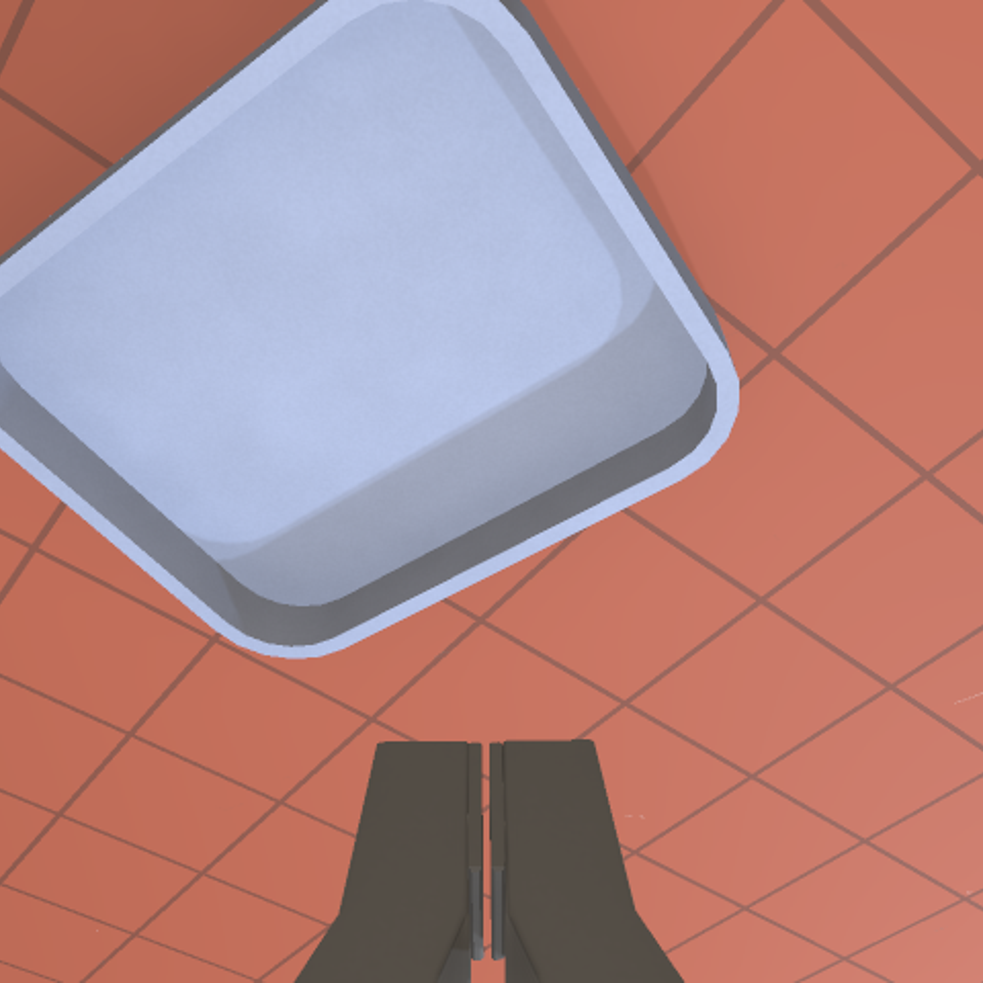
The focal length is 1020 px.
1. Left or right: which way must the jaws travel to line up with the tray at 351,328?
left
2. How far laterally do the gripper fingers have to travel to be aligned with the surface at 617,152? (in m)
right 0.023
3. Camera view: the surface at 343,670 left or right of the gripper?
left
4. Estimate the distance between the camera and the surface at 617,152. (in m) Digits only.
0.173
5. Based on this wrist cam shot, is the surface at 35,449 left of where the TCP is now? Yes or no?
yes
6. Approach-axis distance from fingertips to the tray at 351,328, please. (in m) Digits only.
0.103
